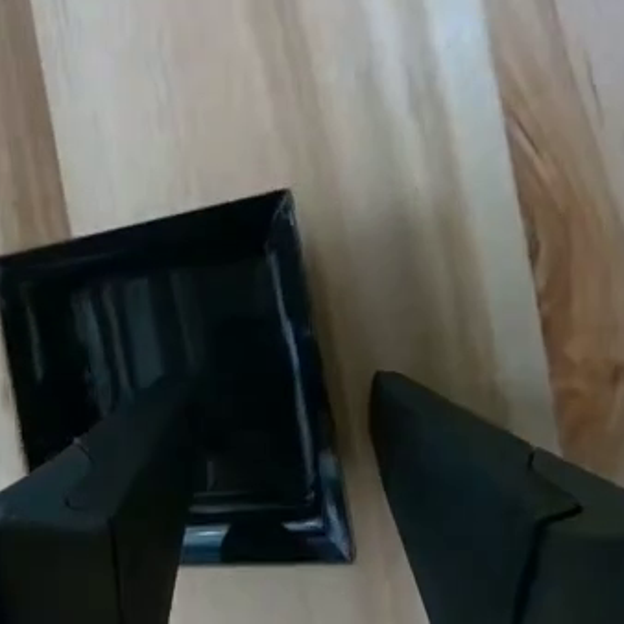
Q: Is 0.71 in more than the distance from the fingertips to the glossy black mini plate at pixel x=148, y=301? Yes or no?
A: no
